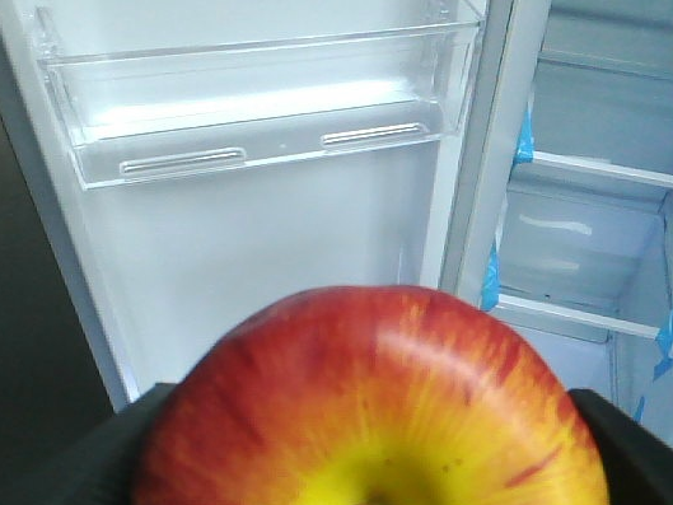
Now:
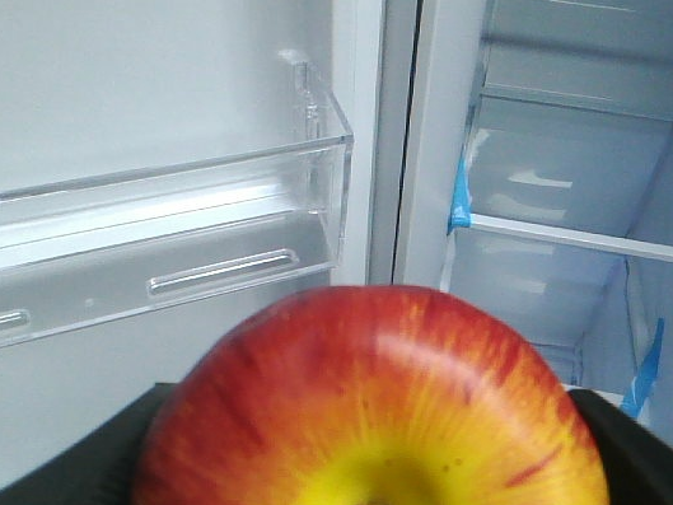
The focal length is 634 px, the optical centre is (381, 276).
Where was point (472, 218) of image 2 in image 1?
[534, 154]
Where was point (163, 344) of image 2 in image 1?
[298, 215]
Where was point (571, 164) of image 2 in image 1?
[618, 126]
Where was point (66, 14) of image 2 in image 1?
out of view
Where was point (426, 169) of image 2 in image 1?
[509, 91]
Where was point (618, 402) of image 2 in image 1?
[653, 333]
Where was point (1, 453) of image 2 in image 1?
[169, 295]
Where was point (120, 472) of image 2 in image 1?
on the gripper
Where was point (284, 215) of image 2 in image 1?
[412, 100]
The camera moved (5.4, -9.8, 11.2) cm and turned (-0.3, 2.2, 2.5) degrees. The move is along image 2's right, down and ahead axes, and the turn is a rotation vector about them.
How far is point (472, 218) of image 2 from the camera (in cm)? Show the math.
Same point in image 1: (534, 154)
Lens distortion: small
Corrected for the turn = (534, 154) rotated by (0.3, -2.2, -2.5) degrees = (503, 146)
Shift in y = 146 - 218 = -72 px
Pixels from centre = 146 - 276 = -130 px
Depth = (focal length * move down - pixels from centre * move ahead) / shift = (634 * (-9.8) - (-130) * 11.2) / (-72) = (-6213.2 - (-1456)) / (-72) = -4757.2 / (-72) = 66.1 cm
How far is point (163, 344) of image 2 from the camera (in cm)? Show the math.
Same point in image 1: (298, 215)
Lens distortion: small
Corrected for the turn = (298, 215) rotated by (0.3, -2.2, -2.5) degrees = (270, 216)
Shift in y = 216 - 344 = -128 px
Pixels from centre = 216 - 276 = -60 px
Depth = (focal length * move down - pixels from centre * move ahead) / shift = (634 * (-9.8) - (-60) * 11.2) / (-128) = (-6213.2 - (-672)) / (-128) = -5541.2 / (-128) = 43.3 cm
